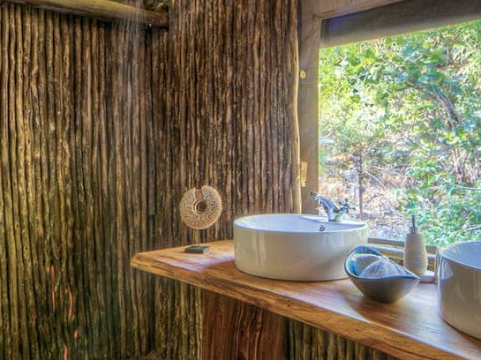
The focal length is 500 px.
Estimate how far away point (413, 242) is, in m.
1.922
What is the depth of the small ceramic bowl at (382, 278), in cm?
158.3
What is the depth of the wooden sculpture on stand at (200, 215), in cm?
263.7
